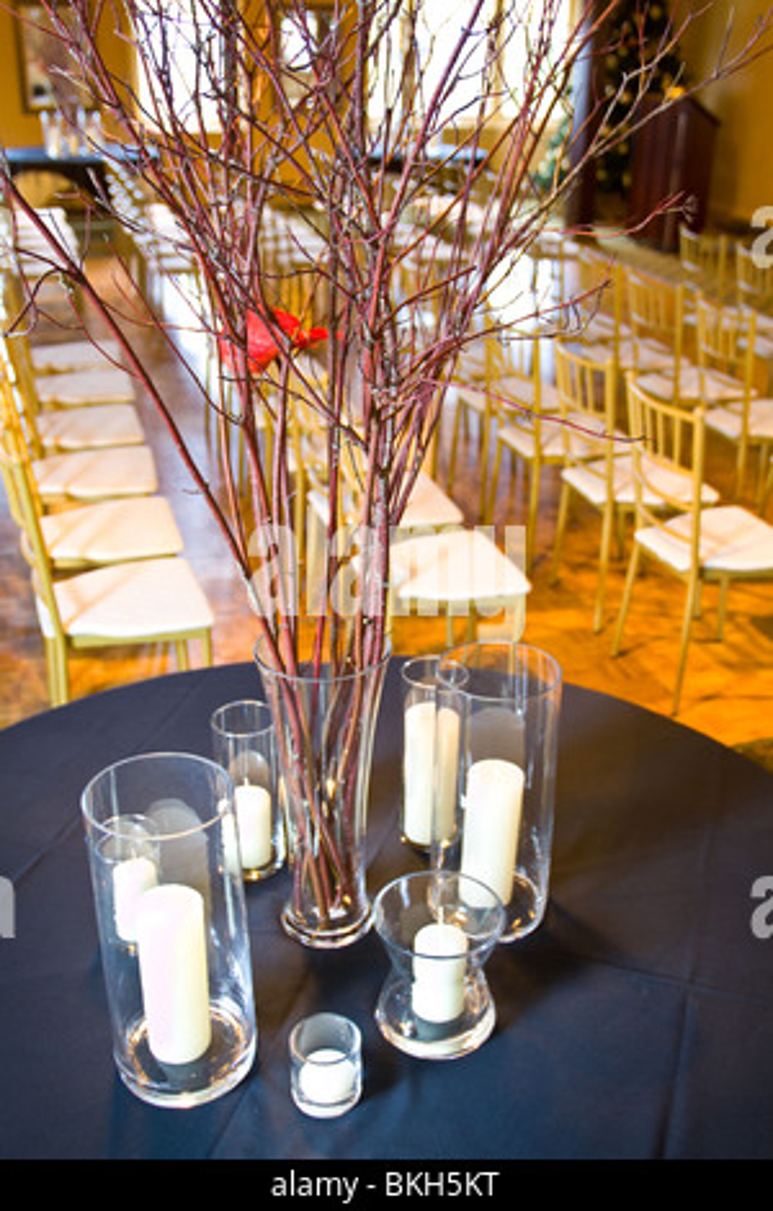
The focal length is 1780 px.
> How long would the small votive candle holder at (436, 962) be if I held it up to a ruler, in m?
0.15
> Report the depth value at the white pillar candle at (173, 972). Report lengths in m.
1.34
> Does the white pillar candle at (173, 972) measure wider than 0.1 meters across?
No.
> What's the actual width across the clear glass votive at (171, 926), in m?
0.11
